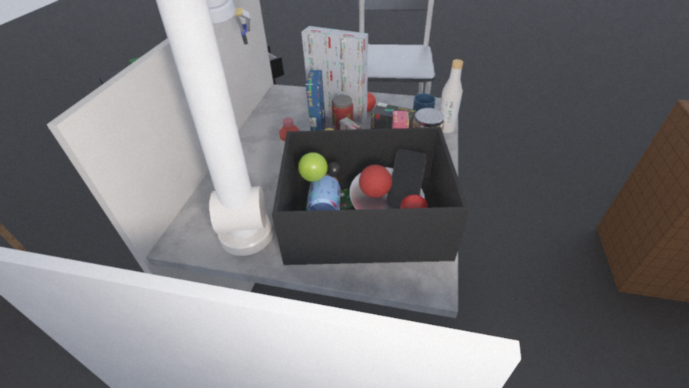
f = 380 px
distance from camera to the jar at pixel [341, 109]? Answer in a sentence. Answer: The estimated depth of the jar at pixel [341, 109] from the camera is 1.209 m.
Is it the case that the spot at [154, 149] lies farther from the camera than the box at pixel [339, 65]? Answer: nope
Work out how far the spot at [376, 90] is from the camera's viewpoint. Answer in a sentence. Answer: From where the picture was taken, the spot at [376, 90] is about 2.817 m away.
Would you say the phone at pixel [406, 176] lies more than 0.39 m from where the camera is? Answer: yep
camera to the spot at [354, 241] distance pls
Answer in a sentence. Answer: The spot at [354, 241] lies at roughly 0.833 m from the camera.
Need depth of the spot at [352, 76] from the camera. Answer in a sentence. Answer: In camera coordinates, the spot at [352, 76] has a depth of 1.209 m.
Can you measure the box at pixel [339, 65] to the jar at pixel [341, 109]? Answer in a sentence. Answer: The box at pixel [339, 65] and the jar at pixel [341, 109] are 0.137 m apart.
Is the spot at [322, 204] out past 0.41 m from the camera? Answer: yep
